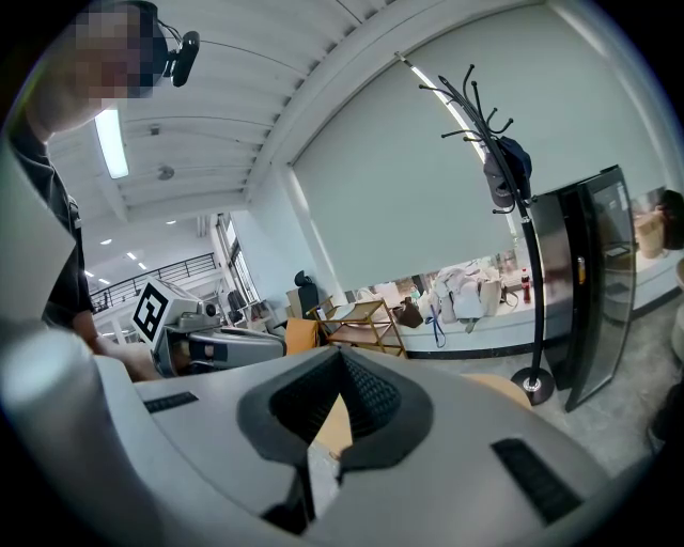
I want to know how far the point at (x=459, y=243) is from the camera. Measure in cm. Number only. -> 101.0
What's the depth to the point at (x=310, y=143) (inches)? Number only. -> 62.1
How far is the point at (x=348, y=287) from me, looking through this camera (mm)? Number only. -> 1876
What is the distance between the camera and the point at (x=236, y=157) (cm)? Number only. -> 163.3
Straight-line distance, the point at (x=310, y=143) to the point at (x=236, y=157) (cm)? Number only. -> 101.8
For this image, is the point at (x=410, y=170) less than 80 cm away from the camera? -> No
